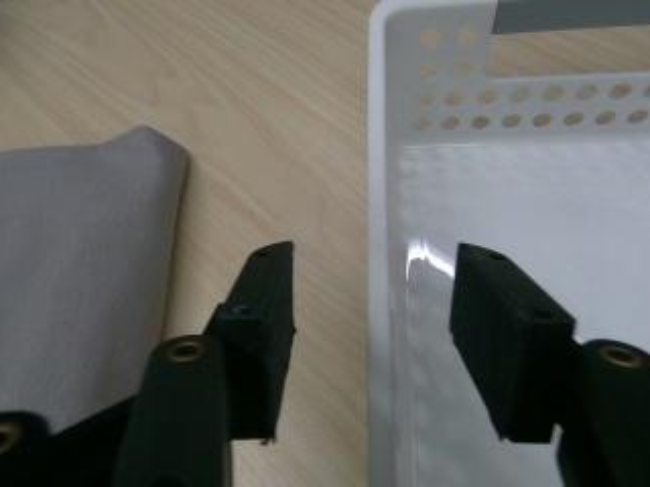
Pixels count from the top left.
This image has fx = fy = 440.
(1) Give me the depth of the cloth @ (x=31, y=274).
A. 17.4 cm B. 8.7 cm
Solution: A
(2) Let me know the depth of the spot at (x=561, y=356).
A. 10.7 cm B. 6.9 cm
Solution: B
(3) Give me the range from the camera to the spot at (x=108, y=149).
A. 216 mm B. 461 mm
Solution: A
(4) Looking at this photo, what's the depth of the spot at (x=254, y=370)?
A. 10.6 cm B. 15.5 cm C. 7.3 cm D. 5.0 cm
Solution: C
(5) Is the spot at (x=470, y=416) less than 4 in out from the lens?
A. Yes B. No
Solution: B
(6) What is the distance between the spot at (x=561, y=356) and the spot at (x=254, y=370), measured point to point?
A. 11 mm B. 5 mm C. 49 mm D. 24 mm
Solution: C
